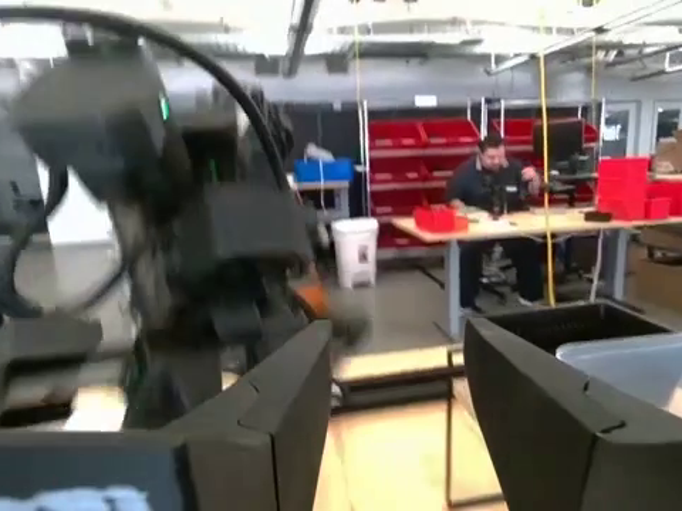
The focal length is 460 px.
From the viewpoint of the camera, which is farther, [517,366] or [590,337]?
[590,337]

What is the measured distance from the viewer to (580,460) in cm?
6.0

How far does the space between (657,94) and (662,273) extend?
242.9 centimetres

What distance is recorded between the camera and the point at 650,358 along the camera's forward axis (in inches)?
13.48

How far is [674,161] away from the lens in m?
2.908

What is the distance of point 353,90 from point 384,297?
7.032 feet

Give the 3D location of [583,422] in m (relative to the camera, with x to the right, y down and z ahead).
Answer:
(0.032, 0.022, 0.059)

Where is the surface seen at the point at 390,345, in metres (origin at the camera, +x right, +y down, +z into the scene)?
(0.305, 0.560, 2.838)

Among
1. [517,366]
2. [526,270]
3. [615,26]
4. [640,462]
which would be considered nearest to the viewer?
[640,462]

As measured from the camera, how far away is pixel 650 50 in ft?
14.711

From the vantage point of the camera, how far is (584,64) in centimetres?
456.0

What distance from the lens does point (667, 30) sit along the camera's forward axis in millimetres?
4329

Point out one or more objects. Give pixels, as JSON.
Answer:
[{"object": "person", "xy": [493, 176]}]

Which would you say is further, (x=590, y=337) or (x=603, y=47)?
(x=603, y=47)

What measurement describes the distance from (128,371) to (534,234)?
2.467 meters

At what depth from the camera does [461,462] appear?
542mm

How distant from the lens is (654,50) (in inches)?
176.78

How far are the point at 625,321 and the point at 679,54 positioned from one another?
5539 mm
